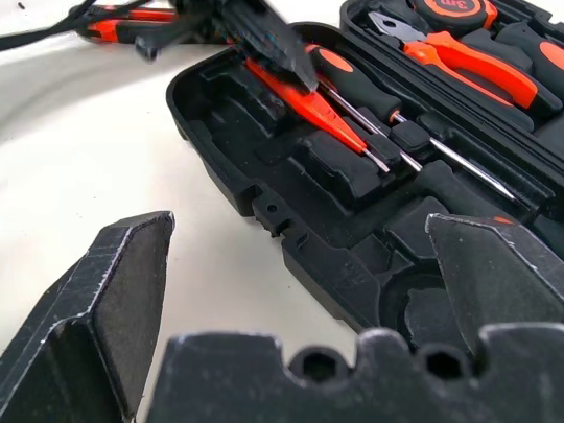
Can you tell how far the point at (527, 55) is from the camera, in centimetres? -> roughly 29.2cm
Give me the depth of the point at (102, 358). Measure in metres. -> roughly 0.062m
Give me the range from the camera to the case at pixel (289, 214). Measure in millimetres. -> roughly 204mm
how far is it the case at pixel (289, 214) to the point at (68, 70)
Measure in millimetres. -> roughly 215mm
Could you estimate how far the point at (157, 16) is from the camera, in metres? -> roughly 0.326m
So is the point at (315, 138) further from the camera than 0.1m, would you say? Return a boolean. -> true
